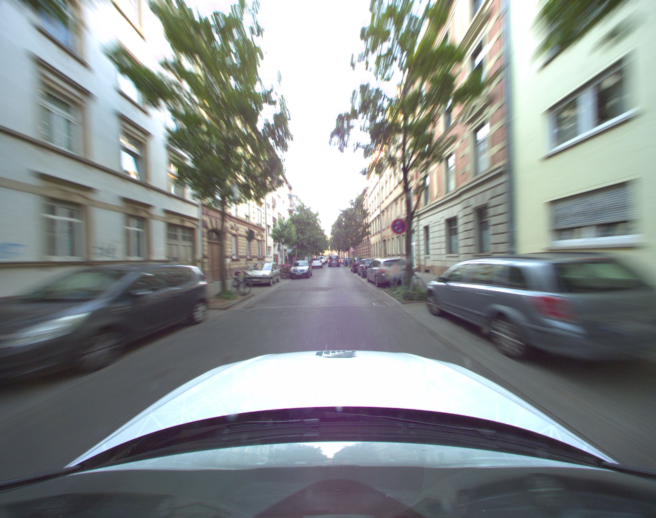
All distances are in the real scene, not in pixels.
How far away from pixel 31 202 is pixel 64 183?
1127 mm

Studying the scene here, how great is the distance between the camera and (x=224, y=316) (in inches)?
282

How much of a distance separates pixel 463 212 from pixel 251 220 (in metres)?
19.8

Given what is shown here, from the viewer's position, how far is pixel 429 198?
16604 millimetres

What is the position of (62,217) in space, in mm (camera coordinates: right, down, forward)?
(-8464, -1222, 7682)

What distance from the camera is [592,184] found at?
6310mm

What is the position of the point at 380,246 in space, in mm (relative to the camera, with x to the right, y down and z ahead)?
(6934, -1609, 35881)

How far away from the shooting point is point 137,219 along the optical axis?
428 inches

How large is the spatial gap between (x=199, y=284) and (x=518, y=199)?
424 inches

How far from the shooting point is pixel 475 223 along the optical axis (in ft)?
37.3

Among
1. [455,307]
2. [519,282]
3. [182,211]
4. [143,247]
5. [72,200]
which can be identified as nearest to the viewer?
[519,282]

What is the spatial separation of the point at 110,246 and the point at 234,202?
5436 millimetres

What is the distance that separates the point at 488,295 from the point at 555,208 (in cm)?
593

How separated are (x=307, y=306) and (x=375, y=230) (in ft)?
106

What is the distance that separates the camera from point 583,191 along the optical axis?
21.8 ft

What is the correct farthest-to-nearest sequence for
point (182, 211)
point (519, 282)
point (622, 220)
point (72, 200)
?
point (182, 211)
point (72, 200)
point (622, 220)
point (519, 282)

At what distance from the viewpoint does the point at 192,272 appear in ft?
21.1

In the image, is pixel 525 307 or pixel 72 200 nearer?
pixel 525 307

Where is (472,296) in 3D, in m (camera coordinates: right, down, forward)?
(2.50, 0.68, 4.40)

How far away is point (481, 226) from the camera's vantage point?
1133 centimetres

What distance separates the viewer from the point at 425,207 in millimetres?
17112

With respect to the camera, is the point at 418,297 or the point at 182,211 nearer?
the point at 418,297

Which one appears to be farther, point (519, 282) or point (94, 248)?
point (94, 248)
